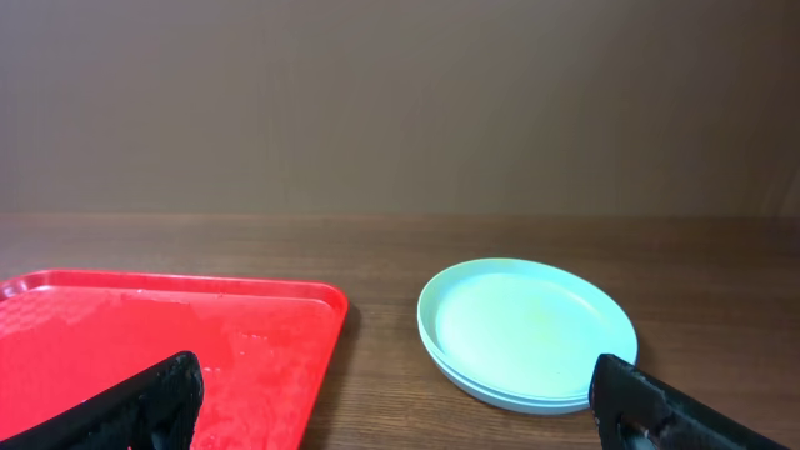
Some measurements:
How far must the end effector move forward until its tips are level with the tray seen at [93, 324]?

24.8 centimeters from the fingertips.

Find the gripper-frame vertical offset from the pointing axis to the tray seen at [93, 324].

Shift 18.6 centimeters down.

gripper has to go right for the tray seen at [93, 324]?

No

